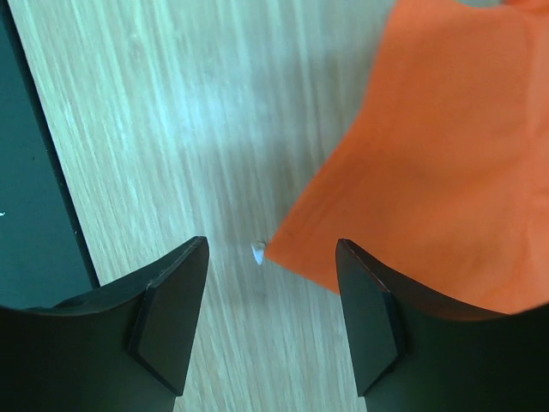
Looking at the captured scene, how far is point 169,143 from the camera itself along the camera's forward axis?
0.549 ft

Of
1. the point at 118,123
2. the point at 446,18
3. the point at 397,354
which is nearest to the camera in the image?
the point at 397,354

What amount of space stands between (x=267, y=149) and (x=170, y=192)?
5.5 centimetres

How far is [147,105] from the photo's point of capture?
162mm

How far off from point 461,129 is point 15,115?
0.214 m

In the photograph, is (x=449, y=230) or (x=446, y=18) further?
(x=449, y=230)

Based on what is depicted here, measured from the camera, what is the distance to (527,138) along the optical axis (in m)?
0.154

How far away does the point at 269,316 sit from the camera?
0.194 meters

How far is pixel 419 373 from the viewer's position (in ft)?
0.214

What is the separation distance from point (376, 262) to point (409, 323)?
0.147ft

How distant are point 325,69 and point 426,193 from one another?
0.077 m

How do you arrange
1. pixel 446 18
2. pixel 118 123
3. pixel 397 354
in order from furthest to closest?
1. pixel 118 123
2. pixel 446 18
3. pixel 397 354

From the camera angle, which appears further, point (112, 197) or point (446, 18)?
point (112, 197)

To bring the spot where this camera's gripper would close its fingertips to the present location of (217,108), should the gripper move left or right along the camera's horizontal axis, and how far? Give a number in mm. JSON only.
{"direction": "left", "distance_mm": 25}

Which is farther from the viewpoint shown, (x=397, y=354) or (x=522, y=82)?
(x=522, y=82)

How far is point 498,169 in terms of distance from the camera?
156 millimetres

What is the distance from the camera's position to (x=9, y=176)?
17.2 cm

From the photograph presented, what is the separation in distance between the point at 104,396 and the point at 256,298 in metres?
0.126

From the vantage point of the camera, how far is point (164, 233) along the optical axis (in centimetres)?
18.1

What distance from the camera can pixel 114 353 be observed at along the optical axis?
0.215 feet

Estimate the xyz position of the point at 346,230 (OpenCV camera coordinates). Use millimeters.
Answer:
(37, 13, 176)

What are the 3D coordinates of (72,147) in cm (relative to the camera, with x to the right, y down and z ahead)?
(-10.4, -3.0, 16.9)

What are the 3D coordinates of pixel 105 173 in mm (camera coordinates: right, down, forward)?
(-88, -16, 173)

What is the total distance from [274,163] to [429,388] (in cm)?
12.2

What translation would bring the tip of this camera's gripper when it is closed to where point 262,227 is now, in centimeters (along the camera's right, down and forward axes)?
(-0.4, -0.6, 2.9)

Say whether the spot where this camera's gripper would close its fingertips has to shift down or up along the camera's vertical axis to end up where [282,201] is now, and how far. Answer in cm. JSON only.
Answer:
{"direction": "up", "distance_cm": 2.0}

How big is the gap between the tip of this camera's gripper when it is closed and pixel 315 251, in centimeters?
4.0
